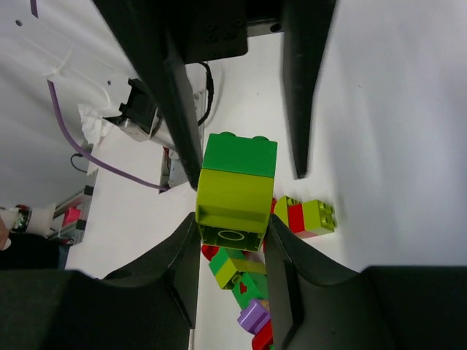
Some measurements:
Compared with the lime brick @ (319, 222), is the green brick @ (230, 153) on the right or the left in the picture?
Answer: Left
Does moving the lime brick @ (319, 222) to where the green brick @ (230, 153) is mean moving it farther from the camera or closer to the camera?
Answer: Closer
Would you say the green brick @ (230, 153) is farther from the viewer than the purple brick @ (255, 316), or closer to the viewer?
Answer: Closer
The lime brick @ (319, 222) doesn't move. Which direction in the frame, up or down, does the green brick @ (230, 153) have to travel to reach it?
Answer: Down
Toward the green brick @ (230, 153), does the purple brick @ (255, 316) need to move up or down in the image?
Answer: Up
